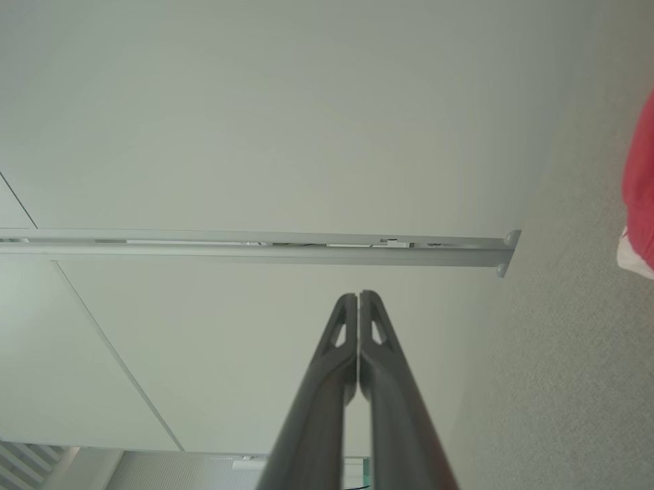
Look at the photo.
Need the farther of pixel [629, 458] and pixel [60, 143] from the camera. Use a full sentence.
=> For pixel [629, 458] versus pixel [60, 143], the deeper object is pixel [60, 143].
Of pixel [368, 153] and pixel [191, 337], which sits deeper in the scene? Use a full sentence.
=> Between pixel [191, 337] and pixel [368, 153], the one that lies farther from the camera is pixel [191, 337].
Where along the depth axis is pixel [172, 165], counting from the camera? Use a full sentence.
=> From the viewpoint of this photo, pixel [172, 165] is 68.1 centimetres away.
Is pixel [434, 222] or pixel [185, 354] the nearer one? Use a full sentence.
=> Measured from the camera, the closer of pixel [434, 222] and pixel [185, 354] is pixel [434, 222].
